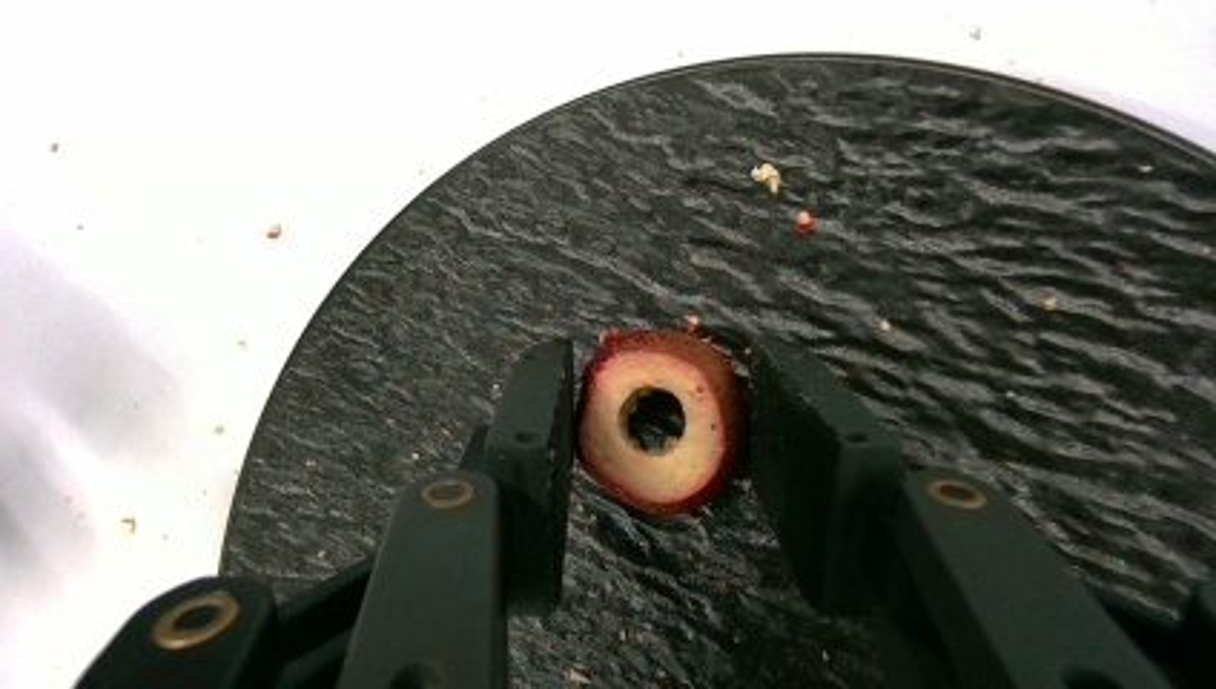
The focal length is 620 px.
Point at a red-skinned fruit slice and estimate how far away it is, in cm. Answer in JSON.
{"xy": [661, 423], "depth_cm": 9.1}
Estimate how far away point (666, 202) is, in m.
0.12
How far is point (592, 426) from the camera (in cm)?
8.6
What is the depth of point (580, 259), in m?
0.12
